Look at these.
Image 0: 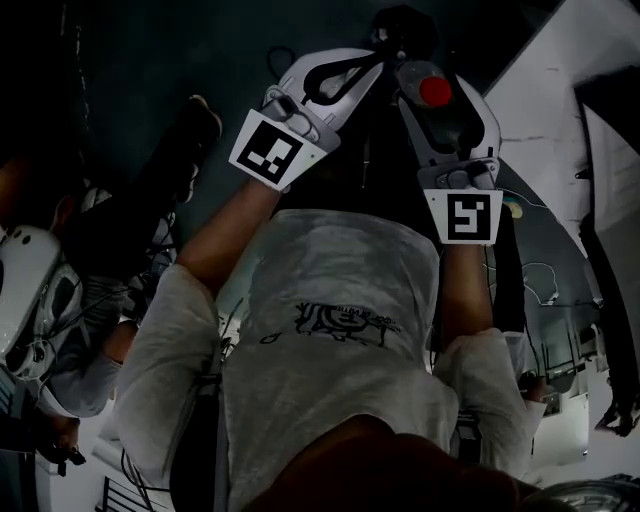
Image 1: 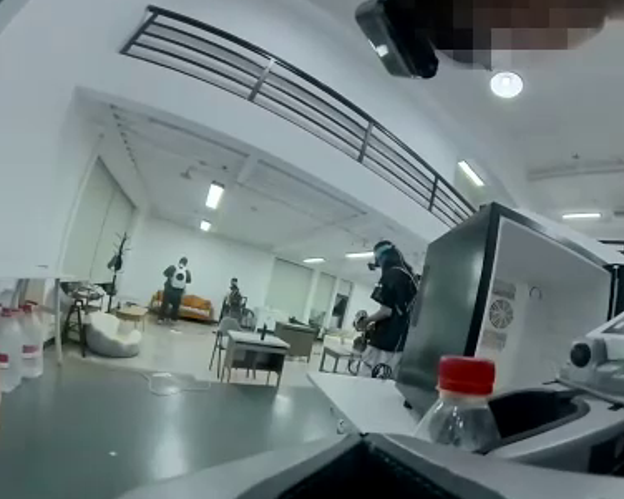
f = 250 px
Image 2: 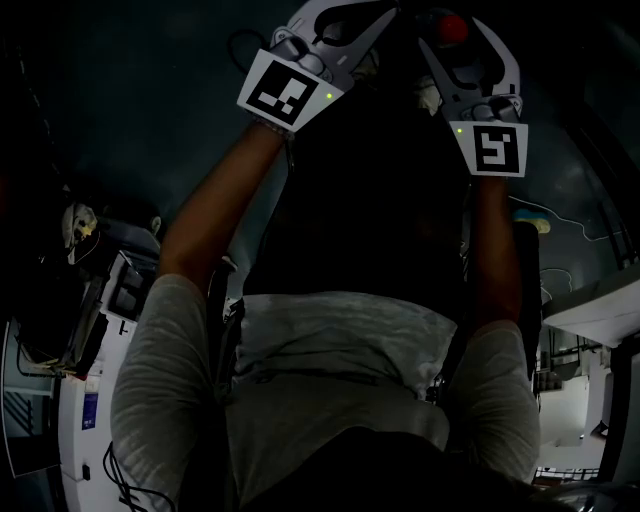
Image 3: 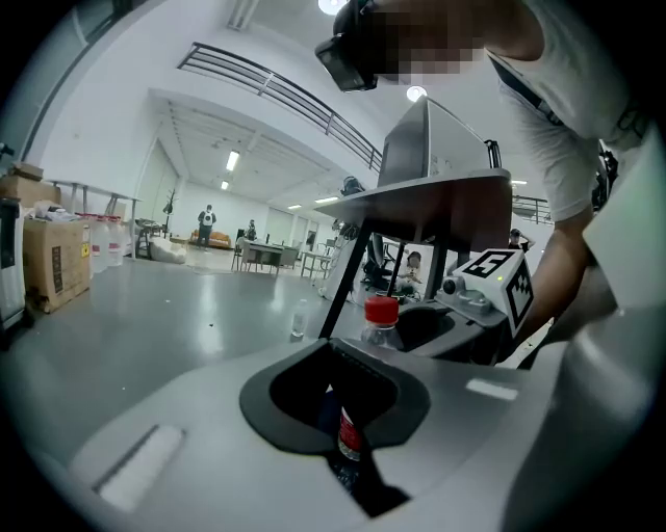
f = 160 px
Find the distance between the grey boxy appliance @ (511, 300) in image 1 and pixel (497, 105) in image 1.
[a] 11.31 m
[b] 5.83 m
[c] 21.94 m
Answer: b
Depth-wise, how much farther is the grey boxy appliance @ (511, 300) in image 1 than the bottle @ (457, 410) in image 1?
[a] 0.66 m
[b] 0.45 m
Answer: b
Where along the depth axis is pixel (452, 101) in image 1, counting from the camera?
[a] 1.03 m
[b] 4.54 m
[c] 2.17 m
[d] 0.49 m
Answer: b
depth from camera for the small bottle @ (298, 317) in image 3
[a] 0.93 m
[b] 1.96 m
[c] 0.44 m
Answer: a
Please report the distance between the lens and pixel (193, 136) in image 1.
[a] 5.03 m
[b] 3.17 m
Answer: b
